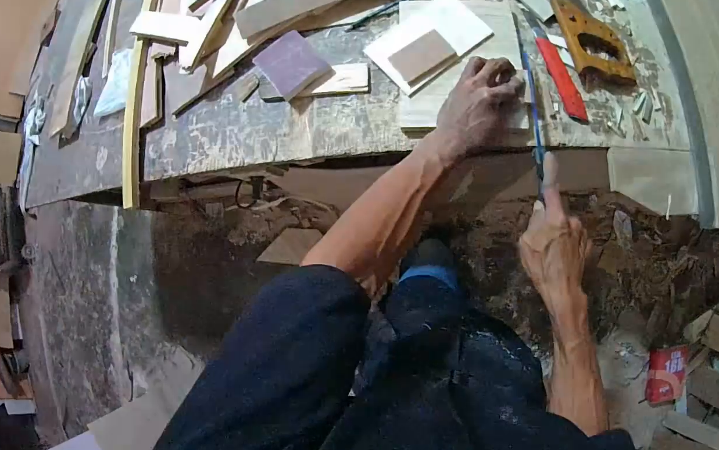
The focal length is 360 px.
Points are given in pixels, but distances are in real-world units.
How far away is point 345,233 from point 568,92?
37.6cm

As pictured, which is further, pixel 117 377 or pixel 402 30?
pixel 117 377

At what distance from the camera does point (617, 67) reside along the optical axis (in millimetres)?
388

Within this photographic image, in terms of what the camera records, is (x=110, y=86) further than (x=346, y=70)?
Yes

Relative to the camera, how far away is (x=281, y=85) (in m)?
0.49

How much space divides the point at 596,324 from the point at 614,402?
1.337ft

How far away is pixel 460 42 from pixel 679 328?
62.24 inches

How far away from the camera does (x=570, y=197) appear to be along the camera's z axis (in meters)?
1.14

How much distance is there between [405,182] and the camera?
1.170 feet

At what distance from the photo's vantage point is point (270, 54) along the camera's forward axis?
0.50 metres

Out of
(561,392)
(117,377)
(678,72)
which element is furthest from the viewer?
(117,377)

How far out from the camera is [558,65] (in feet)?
1.37

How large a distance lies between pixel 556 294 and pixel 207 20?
0.65m

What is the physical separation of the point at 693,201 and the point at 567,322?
0.35m

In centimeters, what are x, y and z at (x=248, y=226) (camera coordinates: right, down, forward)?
(-47.9, 0.6, 149.0)

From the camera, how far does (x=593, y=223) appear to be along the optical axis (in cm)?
114.2

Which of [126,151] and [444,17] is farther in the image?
[126,151]

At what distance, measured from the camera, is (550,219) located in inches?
13.67

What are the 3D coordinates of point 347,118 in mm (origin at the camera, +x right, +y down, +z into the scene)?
(-17, -150, 492)

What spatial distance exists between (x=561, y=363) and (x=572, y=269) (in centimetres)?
10.2

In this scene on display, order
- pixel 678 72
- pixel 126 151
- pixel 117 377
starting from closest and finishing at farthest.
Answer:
1. pixel 678 72
2. pixel 126 151
3. pixel 117 377

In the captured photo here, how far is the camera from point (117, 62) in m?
0.60

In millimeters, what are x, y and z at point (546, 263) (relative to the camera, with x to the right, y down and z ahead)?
(195, 40, 335)
